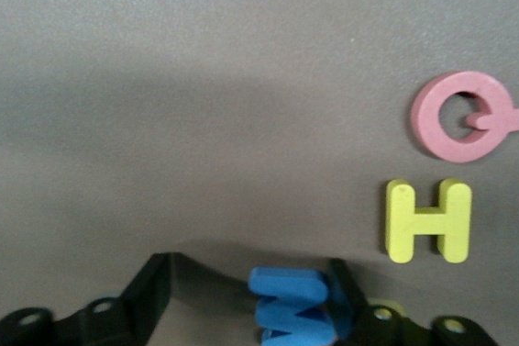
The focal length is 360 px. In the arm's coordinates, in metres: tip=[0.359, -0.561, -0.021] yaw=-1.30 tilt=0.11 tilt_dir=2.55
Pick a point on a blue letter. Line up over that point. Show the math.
Blue letter: at (291, 312)
Spot straight below the gripper: (248, 280)
Gap right in the picture ≈ 0.021 m
Gap up in the picture ≈ 0.001 m
Picture right, in the arm's axes = (cos(yaw), sin(yaw)) = (cos(-1.30), sin(-1.30)) = (0.267, -0.964)
Picture up, in the arm's axes = (-sin(yaw), cos(yaw)) = (0.964, 0.267)
Move = gap right · picture right + gap up · picture up = 0.021 · (0.267, -0.964) + 0.001 · (0.964, 0.267) = (0.007, -0.020) m
Goal = tip + move = (0.359, -0.561) + (0.007, -0.020) = (0.366, -0.581) m
Length of the move = √(0.007² + (-0.020)²) = 0.021 m
Lined up to begin with (within 0.02 m)? 0.021 ≥ 0.02, so no
